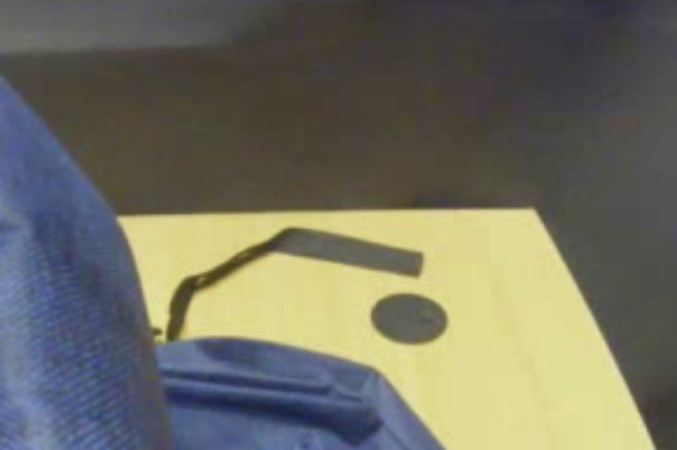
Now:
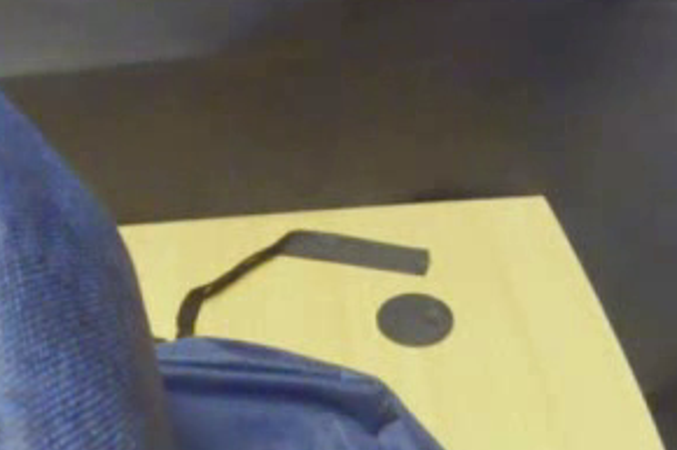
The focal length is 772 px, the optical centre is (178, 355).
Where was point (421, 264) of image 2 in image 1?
[415, 266]
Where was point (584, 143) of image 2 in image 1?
[580, 155]
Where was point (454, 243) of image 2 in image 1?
[447, 248]
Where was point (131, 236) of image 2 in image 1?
[132, 229]
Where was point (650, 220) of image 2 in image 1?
[639, 234]
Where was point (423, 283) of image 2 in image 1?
[417, 284]
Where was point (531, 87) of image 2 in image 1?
[532, 96]
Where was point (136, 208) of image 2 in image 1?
[135, 199]
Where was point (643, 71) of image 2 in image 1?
[642, 86]
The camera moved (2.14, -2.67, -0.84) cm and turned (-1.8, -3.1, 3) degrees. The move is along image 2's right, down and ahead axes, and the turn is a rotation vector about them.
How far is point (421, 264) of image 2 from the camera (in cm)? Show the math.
In image 1: (415, 266)
Lens distortion: too large to triangulate
Estimated depth ~ 54.5 cm
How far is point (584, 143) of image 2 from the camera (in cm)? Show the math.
In image 1: (580, 155)
Lens distortion: too large to triangulate
Estimated depth ~ 51.7 cm
